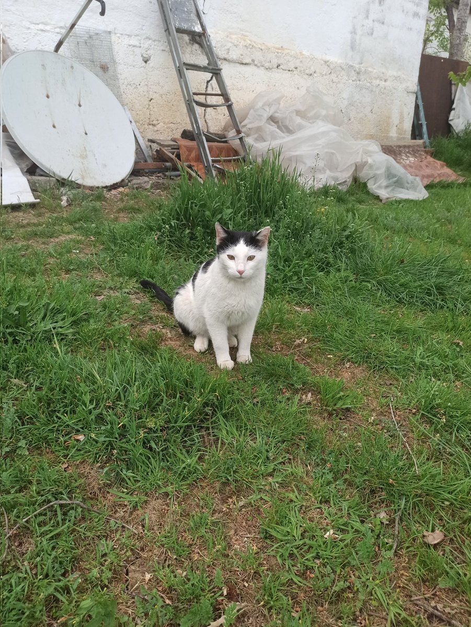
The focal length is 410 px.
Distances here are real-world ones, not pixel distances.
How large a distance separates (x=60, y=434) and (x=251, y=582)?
933 mm

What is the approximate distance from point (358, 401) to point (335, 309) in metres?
0.91

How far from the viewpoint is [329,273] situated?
3.26 meters

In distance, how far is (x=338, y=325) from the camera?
2631mm

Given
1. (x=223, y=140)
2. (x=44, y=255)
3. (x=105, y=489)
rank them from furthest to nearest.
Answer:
(x=223, y=140) > (x=44, y=255) > (x=105, y=489)

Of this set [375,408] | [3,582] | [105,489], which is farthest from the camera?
[375,408]

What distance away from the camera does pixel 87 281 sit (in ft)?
9.24

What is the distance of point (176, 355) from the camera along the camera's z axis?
2221 mm

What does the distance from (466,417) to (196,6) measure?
596 cm

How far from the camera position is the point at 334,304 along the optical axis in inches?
113

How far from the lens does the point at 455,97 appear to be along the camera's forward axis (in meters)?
9.73

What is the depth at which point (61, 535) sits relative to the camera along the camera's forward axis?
139 cm

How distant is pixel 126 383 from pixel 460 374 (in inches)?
70.8

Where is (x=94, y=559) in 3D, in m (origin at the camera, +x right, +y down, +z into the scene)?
(-0.46, 0.81, 1.35)

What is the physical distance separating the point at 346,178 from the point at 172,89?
2.77 meters

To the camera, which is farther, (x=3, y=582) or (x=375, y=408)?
(x=375, y=408)

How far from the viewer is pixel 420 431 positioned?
74.5 inches

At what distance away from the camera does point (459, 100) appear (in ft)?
31.6

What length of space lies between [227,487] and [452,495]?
874mm

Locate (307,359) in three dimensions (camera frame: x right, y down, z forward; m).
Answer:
(0.43, 0.27, 2.42)

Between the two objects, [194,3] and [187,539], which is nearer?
[187,539]

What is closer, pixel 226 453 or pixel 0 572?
pixel 0 572

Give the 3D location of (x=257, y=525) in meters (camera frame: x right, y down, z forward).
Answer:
(0.08, 0.78, 1.51)
